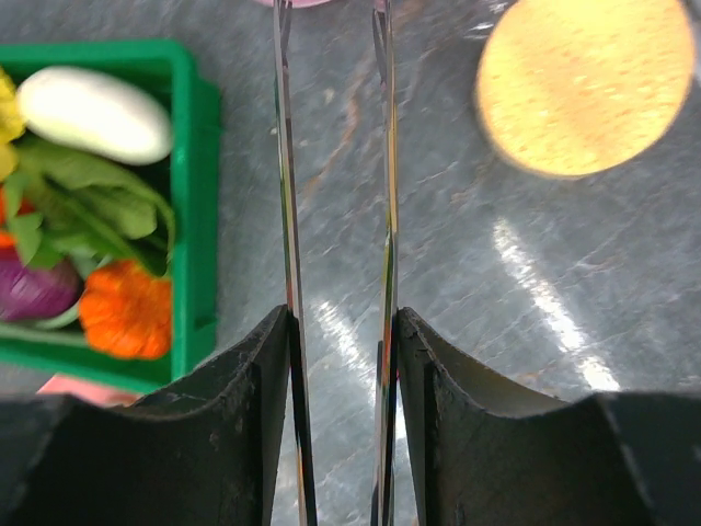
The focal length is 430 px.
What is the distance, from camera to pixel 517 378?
0.302m

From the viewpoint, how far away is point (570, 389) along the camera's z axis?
29.3cm

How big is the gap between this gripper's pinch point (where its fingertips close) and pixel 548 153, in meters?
0.168

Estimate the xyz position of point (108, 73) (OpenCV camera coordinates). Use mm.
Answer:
(-172, -137, 306)

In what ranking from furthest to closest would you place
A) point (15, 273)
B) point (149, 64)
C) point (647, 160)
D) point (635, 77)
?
1. point (15, 273)
2. point (149, 64)
3. point (647, 160)
4. point (635, 77)

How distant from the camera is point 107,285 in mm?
293

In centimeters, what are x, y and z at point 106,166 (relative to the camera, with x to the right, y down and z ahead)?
(-17.3, -7.1, 30.5)

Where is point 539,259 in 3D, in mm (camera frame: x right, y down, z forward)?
(128, -4, 287)

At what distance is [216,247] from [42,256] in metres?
0.121

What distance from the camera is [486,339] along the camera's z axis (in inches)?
11.96

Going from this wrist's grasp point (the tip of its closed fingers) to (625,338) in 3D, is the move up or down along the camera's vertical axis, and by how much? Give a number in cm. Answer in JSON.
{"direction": "down", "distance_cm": 3.1}

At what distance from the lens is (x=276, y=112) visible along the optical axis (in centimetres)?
31.9

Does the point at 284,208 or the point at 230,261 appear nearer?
the point at 284,208

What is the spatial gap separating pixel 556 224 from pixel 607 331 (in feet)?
0.258

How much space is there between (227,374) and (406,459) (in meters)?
0.285

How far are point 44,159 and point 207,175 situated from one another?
0.120m

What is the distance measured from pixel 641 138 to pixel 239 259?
28.1 centimetres

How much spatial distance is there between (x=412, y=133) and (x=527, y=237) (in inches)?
4.17

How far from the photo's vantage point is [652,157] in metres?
0.262

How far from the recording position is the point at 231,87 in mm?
330

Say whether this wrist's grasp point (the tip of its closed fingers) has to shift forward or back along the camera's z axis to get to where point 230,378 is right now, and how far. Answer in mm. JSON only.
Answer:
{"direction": "back", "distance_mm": 63}

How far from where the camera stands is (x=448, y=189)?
0.297m

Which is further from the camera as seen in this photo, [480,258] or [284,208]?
[284,208]

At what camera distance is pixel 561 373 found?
0.293 meters

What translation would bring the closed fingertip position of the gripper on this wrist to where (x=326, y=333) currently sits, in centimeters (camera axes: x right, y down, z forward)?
(-1.5, 3.6, 18.7)

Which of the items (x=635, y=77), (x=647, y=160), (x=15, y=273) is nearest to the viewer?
(x=635, y=77)

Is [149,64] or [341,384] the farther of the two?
[341,384]
